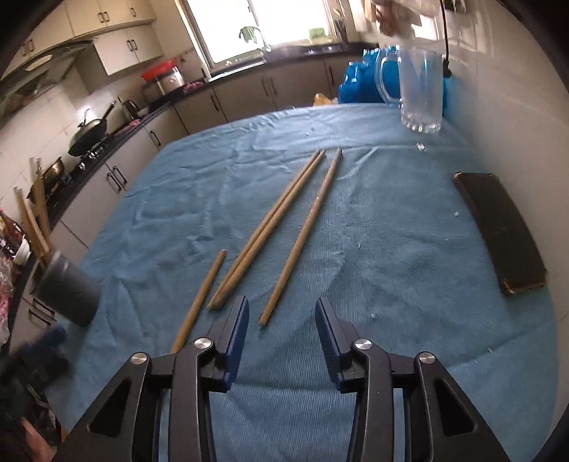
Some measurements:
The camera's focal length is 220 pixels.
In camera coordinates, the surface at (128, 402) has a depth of 4.1 centimetres.
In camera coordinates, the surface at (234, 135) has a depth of 40.4 centimetres.
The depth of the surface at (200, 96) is 116.7 centimetres.
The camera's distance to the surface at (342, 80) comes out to 97.9 centimetres.
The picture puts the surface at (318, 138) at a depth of 31.3 centimetres.
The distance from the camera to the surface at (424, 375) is 5.5 centimetres.
